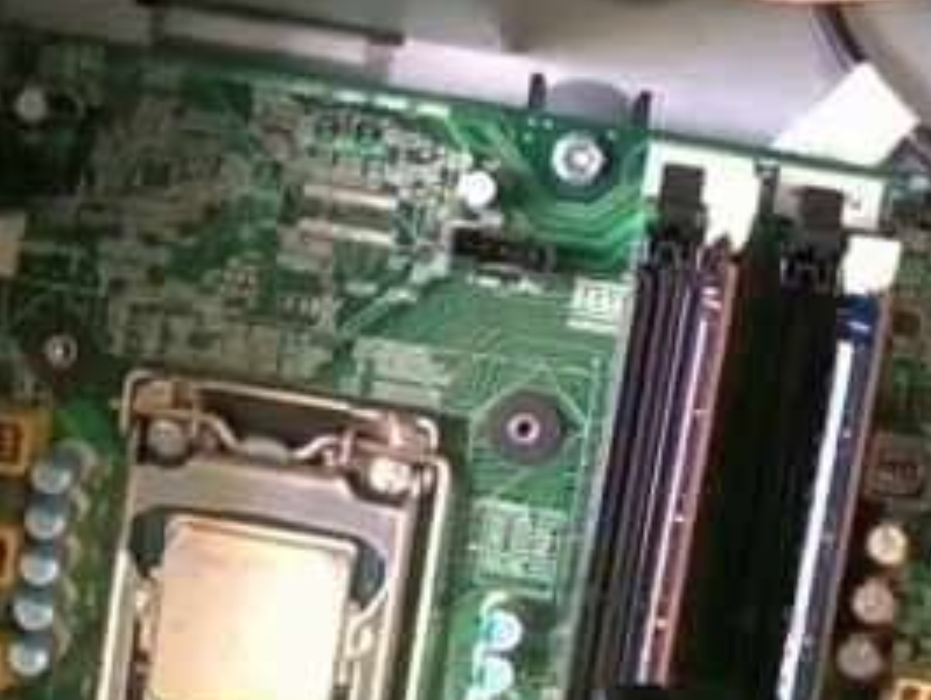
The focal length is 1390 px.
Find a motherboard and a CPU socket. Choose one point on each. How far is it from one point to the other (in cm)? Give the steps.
Motherboard: at (201, 453), depth ≈ 21.9 cm
CPU socket: at (288, 516), depth ≈ 21.7 cm
Gap across the image ≈ 1.7 cm
Depth gap = 21.9 − 21.7 = 0.2 cm
Total distance = √(gap across the image² + depth gap²) = √(1.7² + 0.2²) = 1.7 cm
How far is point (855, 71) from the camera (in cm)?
21.7
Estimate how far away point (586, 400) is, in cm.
22.0
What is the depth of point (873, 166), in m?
0.219
